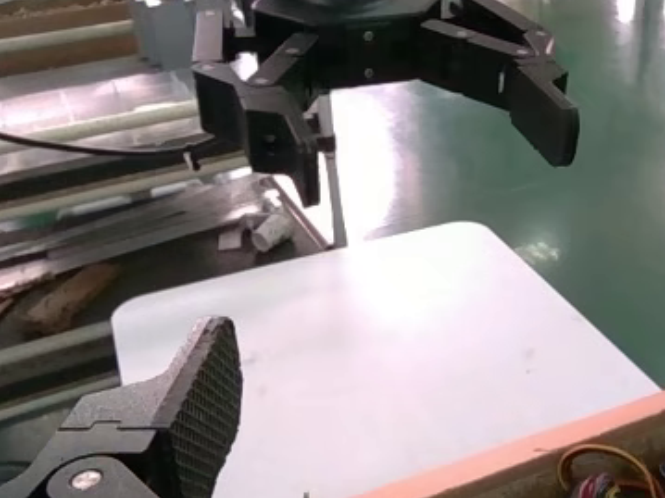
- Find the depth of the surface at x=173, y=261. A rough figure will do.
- The camera is 77 inches from the surface at x=173, y=261.
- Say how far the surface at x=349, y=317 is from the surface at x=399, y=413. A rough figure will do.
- approx 8 inches
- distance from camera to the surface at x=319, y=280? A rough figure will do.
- Close to 47 inches.
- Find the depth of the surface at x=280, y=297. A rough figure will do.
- That's 46 inches.
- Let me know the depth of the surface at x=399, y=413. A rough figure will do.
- 36 inches or so.
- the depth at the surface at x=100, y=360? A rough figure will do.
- Looks like 63 inches.
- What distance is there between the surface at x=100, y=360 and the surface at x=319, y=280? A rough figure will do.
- It's about 24 inches.
